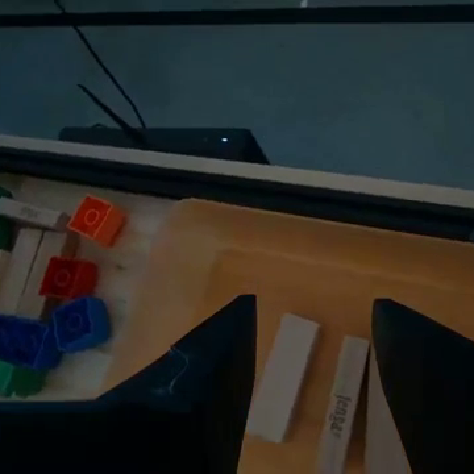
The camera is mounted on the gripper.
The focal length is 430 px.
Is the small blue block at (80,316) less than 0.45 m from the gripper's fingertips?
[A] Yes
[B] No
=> [A]
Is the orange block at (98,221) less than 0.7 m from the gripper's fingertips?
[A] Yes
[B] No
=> [A]
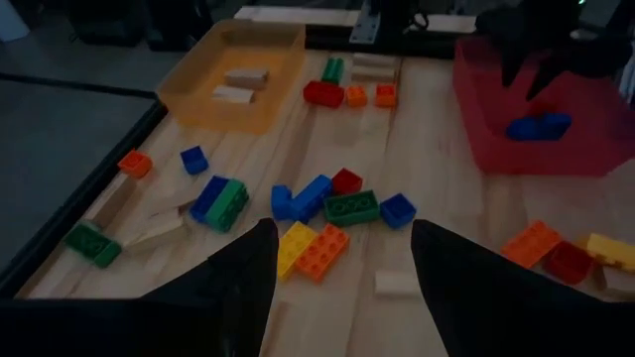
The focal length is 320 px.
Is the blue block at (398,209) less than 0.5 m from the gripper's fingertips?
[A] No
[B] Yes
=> [B]
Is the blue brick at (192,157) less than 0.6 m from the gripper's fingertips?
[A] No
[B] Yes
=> [B]
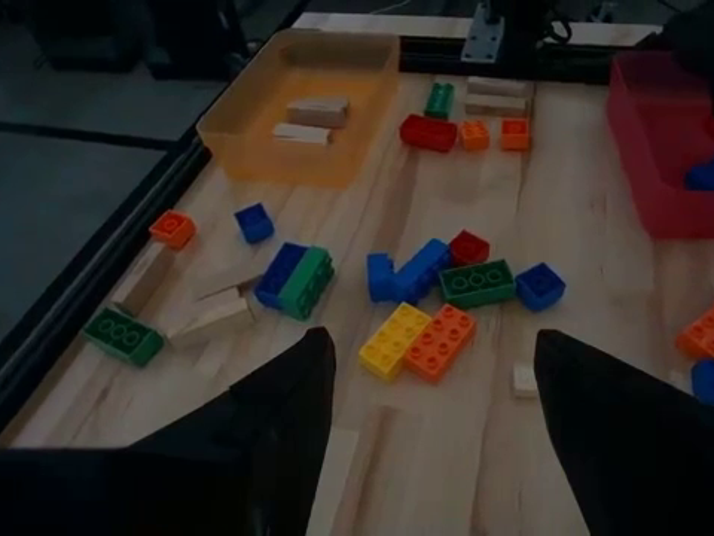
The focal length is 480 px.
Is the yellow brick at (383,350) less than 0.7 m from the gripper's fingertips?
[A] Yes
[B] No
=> [A]
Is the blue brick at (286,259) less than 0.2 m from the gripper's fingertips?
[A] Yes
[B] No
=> [B]
